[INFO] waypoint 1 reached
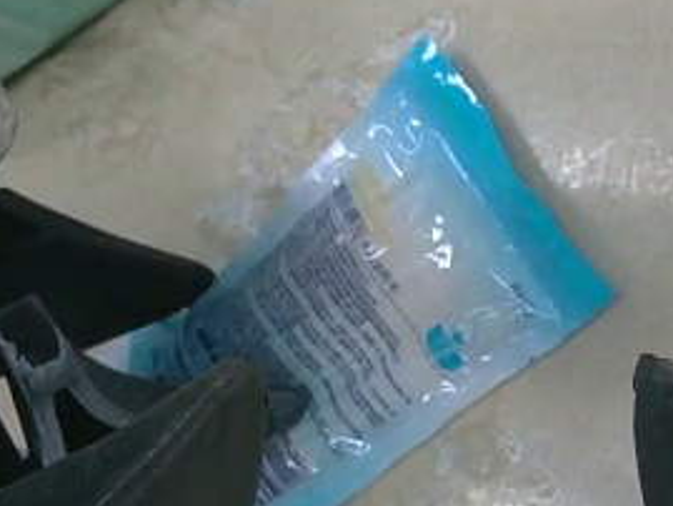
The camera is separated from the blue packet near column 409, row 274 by 29.4 cm.
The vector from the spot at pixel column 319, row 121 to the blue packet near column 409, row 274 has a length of 6.0 cm.
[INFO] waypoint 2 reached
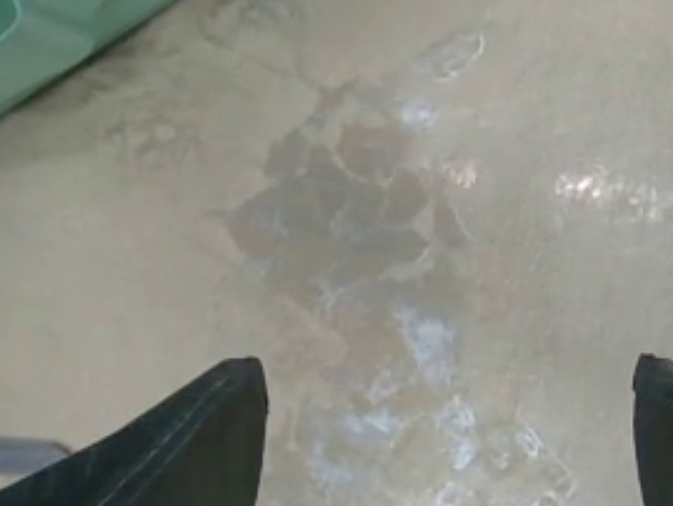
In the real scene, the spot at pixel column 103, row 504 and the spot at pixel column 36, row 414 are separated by 33.6 cm, point to point.
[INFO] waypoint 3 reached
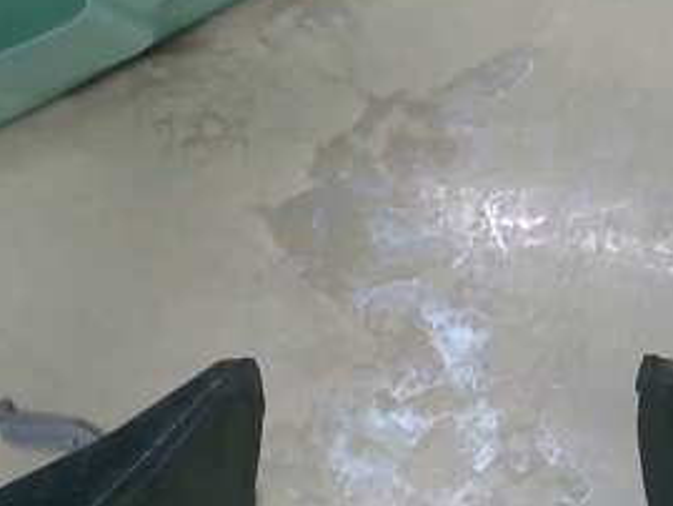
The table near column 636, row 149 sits 29.2 cm from the camera.
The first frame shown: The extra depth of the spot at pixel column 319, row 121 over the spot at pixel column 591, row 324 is 5.8 cm.
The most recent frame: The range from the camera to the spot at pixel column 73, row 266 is 42.8 cm.
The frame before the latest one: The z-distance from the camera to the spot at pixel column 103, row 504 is 9.1 cm.
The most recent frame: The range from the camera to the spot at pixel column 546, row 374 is 29.7 cm.
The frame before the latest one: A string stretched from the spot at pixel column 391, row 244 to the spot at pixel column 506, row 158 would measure 4.7 cm.
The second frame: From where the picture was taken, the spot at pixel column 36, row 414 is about 41.0 cm away.
